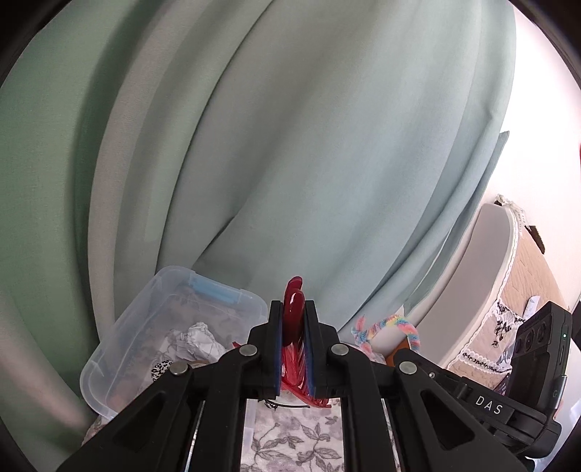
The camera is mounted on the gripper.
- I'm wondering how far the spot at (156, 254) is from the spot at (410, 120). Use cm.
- ~46.1 cm
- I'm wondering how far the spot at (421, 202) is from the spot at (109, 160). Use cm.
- ~44.7 cm
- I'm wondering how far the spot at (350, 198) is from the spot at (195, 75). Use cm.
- ~28.6 cm
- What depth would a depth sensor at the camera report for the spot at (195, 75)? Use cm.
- ~17.7 cm
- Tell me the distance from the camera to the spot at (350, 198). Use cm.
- ~34.2 cm
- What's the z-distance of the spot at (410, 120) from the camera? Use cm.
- ~28.3 cm
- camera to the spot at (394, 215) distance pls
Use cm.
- ~36.6 cm
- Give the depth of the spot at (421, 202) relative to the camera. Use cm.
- ~34.4 cm
